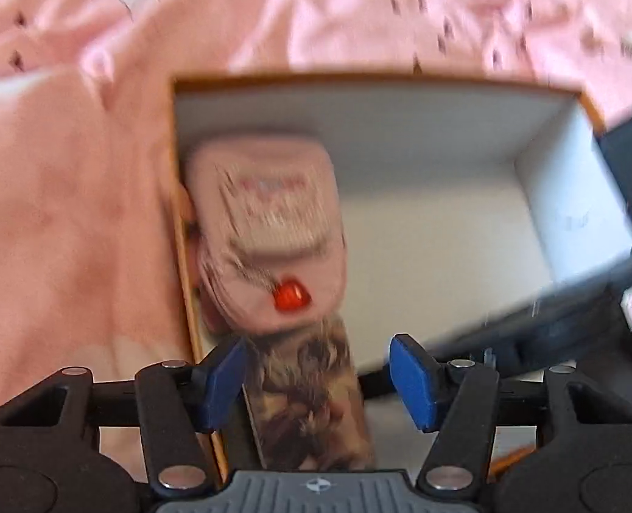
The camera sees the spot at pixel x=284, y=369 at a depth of 22.3 centimeters.
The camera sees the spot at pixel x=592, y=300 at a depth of 13.2 centimeters.
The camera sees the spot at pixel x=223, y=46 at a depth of 33.9 centimeters.
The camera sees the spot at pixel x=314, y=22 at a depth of 35.5 centimeters.
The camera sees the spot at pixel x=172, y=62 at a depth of 32.1 centimeters.
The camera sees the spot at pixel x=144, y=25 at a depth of 30.5 centimeters.
